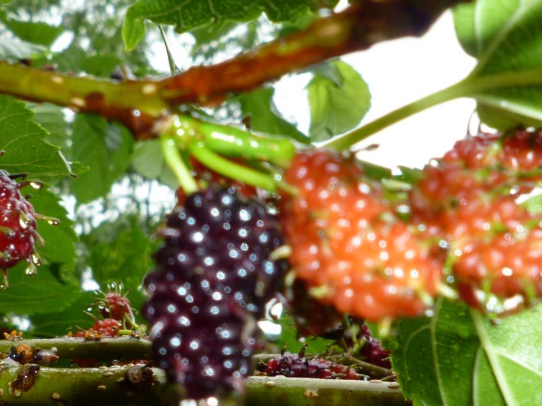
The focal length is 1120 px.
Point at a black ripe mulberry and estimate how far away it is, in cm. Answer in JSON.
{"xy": [211, 300], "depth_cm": 10.7}
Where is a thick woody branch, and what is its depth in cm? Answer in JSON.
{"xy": [193, 82], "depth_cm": 10.6}
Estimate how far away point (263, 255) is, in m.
0.109
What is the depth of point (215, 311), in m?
0.107
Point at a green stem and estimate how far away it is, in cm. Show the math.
Position in the image: (399, 115)
Edge pixels: (327, 147), (471, 82)
Size in the image = √((471 - 327)² + (147 - 82)²) = 158 px
Actual size ≈ 1.8 cm
Distance from the camera = focal length · actual size / size in the image = 1120 · 1.8 / 158 = 12.8 cm
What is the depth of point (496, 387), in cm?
16.5
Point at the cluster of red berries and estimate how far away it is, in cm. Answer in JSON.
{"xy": [427, 230], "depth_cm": 11.4}
